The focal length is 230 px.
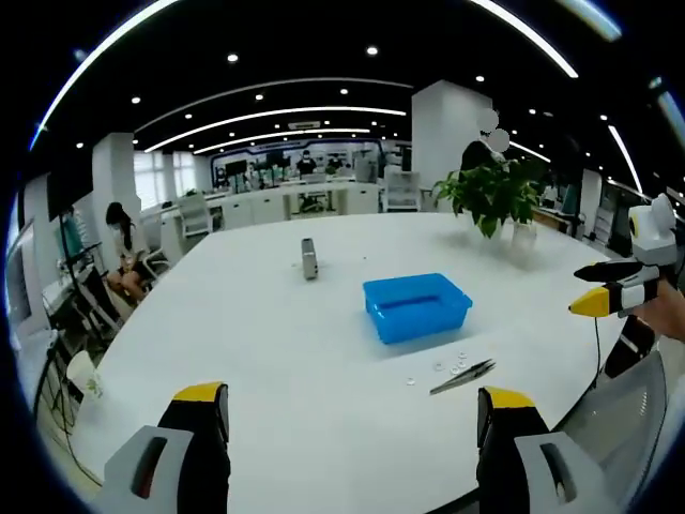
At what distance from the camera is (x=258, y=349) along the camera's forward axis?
0.330 metres

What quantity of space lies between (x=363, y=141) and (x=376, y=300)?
18.361 feet

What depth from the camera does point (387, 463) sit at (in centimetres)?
17.9

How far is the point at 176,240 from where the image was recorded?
223.5cm

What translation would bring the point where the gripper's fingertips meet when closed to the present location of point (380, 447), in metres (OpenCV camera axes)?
(0.024, 0.125, 0.082)

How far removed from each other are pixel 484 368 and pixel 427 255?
0.435 meters

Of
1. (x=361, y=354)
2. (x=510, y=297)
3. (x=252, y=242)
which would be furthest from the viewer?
(x=252, y=242)

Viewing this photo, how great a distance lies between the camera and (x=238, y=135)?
14.758ft

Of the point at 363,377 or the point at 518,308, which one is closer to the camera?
the point at 363,377

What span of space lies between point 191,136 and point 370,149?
4.808 m

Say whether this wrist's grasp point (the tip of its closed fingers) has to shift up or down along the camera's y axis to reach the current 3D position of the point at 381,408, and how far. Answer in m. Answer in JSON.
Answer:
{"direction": "down", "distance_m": 0.100}

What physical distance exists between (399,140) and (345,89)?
253.9 cm

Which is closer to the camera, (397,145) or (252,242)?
(252,242)

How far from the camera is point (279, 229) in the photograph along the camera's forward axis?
95.1 centimetres

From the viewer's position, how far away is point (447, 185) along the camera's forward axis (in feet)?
2.337

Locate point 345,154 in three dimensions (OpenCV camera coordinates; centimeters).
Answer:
(-25.4, -301.9, 489.9)

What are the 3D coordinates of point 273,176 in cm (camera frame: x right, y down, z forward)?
(-198.4, -248.5, 480.1)

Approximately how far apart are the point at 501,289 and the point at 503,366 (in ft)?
0.873

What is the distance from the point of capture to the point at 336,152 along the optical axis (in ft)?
15.920

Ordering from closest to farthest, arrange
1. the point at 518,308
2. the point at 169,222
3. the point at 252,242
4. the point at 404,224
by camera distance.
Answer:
1. the point at 518,308
2. the point at 252,242
3. the point at 404,224
4. the point at 169,222

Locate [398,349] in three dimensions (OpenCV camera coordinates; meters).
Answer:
(0.067, 0.109, 0.335)

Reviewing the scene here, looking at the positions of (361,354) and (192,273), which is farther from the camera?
(192,273)

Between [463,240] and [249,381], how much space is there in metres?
0.840

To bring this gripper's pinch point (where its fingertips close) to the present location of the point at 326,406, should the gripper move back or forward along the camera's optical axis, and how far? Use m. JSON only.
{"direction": "forward", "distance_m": 0.132}

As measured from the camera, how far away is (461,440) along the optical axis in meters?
0.190

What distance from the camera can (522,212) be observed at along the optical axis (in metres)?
0.568

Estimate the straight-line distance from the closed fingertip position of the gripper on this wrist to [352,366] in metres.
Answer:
0.202
